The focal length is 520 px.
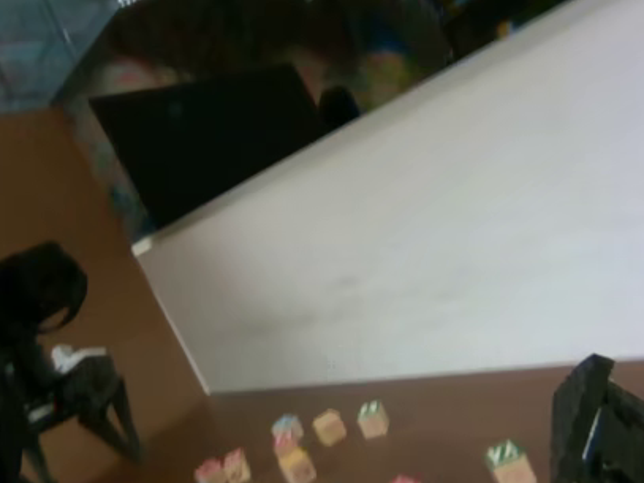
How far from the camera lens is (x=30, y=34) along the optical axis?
233.0cm

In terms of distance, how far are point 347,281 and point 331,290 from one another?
4.0 cm

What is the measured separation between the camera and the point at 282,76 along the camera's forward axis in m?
1.74

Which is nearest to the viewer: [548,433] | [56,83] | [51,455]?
[548,433]

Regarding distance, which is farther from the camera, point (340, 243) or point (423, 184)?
point (340, 243)

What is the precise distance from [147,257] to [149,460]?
0.45m

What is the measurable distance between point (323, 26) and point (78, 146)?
2100mm

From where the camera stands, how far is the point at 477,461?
563 mm

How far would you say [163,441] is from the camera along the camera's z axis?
1.01 meters

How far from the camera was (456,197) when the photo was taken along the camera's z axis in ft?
2.26

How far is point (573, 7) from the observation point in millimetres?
547

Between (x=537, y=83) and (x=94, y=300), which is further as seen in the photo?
(x=94, y=300)

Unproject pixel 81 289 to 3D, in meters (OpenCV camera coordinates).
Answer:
(-0.245, 0.049, 0.500)

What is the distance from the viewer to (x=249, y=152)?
58.16 inches

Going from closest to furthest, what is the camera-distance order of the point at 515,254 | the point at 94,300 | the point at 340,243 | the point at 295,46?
the point at 515,254, the point at 340,243, the point at 94,300, the point at 295,46

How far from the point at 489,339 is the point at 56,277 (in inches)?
21.94

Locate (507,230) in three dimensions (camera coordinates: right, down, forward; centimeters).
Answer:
(22.6, -1.5, 66.6)

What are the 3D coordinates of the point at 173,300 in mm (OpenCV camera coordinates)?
(-347, 136, 1166)

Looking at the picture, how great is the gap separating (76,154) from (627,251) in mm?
1080

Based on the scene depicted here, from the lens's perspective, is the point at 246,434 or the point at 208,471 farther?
the point at 246,434

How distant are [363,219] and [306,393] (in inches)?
14.24

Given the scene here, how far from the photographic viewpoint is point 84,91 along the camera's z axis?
2.60 m

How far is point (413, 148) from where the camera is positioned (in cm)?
70.0
